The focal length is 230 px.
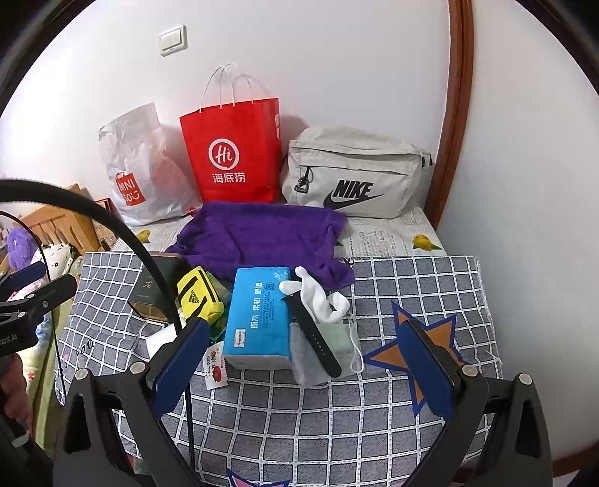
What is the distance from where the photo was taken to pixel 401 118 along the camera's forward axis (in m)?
0.54

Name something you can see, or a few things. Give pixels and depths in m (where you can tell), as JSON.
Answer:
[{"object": "black watch strap", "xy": [311, 330], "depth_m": 0.308}, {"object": "white sock", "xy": [318, 300], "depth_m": 0.328}, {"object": "hanging cable", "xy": [124, 232]}, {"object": "pale green face mask", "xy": [337, 337], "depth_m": 0.315}, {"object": "blue tissue pack", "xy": [258, 315], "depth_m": 0.302}, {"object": "grey cloth", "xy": [305, 360], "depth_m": 0.295}]

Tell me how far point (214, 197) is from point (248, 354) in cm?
47.3

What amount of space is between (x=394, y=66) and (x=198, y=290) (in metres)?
0.70

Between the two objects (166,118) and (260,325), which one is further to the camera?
(166,118)

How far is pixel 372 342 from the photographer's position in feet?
1.07

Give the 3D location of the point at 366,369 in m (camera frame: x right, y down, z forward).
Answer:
(0.089, 0.164, 0.292)

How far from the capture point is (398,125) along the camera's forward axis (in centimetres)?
55.3

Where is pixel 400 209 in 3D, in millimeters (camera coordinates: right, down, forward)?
(247, -117, 552)

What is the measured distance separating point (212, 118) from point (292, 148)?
208 mm

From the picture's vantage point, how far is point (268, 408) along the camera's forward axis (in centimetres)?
26.0

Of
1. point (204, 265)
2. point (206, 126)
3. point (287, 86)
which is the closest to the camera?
point (204, 265)

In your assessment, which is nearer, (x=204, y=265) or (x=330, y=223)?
(x=204, y=265)

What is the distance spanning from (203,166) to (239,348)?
471 mm

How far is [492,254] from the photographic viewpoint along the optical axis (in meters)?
0.45

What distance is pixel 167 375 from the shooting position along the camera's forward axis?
0.209 feet

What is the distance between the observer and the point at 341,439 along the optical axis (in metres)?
0.22

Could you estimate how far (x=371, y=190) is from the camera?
509mm
